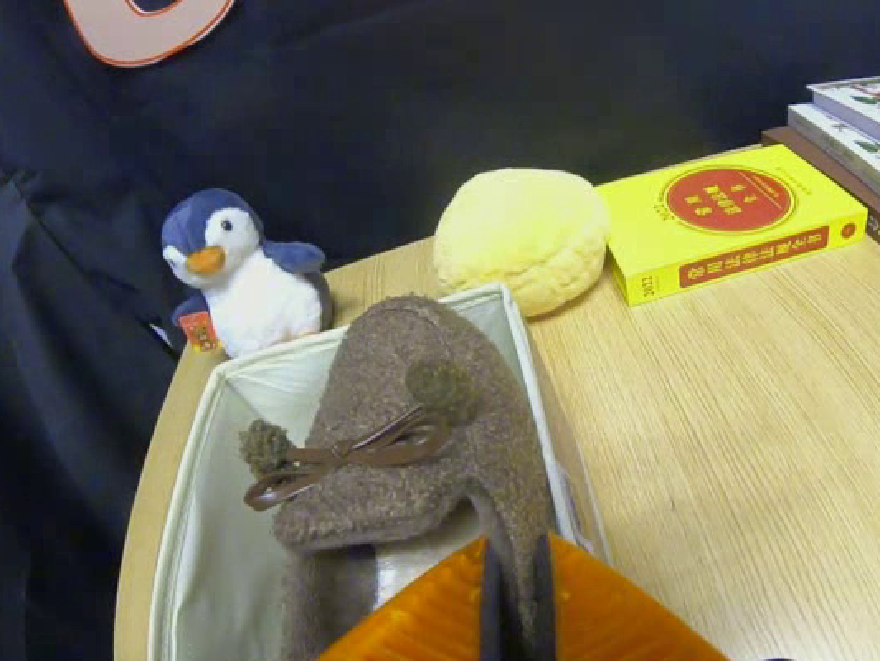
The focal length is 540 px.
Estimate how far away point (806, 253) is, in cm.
47.9
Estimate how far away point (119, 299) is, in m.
0.738
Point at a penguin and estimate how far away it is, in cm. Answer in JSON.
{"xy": [245, 276], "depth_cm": 47.1}
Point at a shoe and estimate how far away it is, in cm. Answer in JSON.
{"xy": [406, 433], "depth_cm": 15.7}
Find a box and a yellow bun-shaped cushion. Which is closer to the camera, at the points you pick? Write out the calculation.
Box: at (192, 532), depth ≈ 21.6 cm
Yellow bun-shaped cushion: at (522, 235), depth ≈ 43.7 cm
Compare the depths: 21.6 < 43.7
Closer: box
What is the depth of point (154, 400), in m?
0.808
